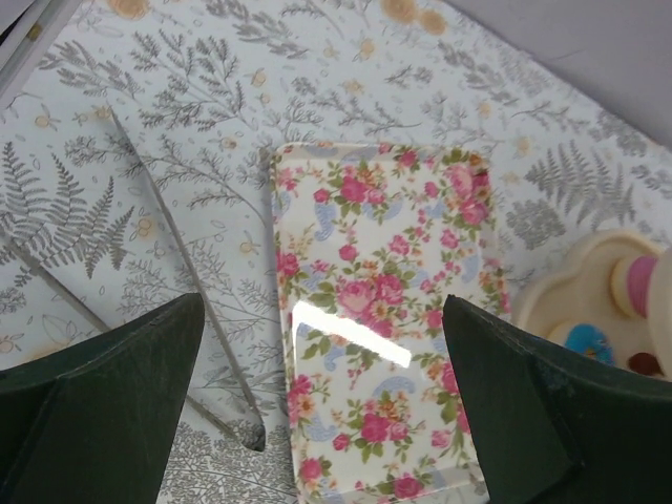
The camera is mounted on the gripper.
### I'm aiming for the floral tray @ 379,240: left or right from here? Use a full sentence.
Compared with the jaws, the floral tray @ 379,240 is off to the right.

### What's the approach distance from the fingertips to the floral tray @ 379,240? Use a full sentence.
The gripper's remaining advance to be level with the floral tray @ 379,240 is 0.163 metres.

